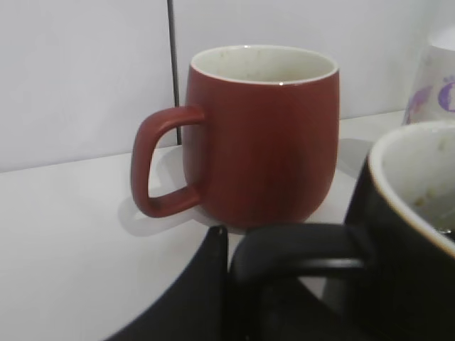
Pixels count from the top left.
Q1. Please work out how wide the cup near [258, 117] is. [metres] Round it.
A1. Somewhere near 0.10m.

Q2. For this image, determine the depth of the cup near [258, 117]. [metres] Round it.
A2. It's 0.16m away.

